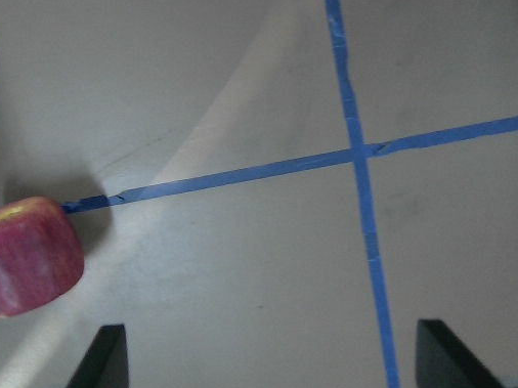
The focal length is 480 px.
[request] Robot, how far are your fingertips from the red apple, in inches?
[reply] 8
